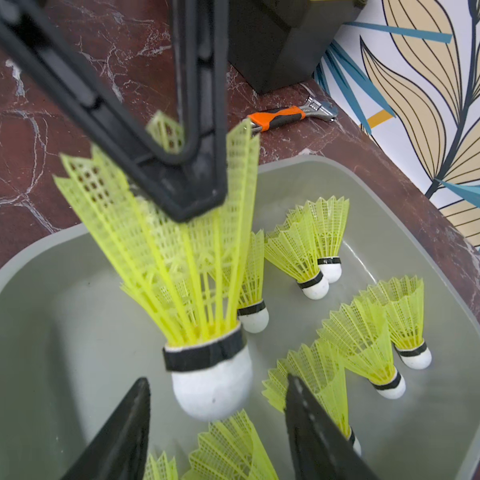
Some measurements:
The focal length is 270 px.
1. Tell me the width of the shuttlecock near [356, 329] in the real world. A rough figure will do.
4 cm
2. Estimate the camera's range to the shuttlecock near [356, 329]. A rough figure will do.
26 cm
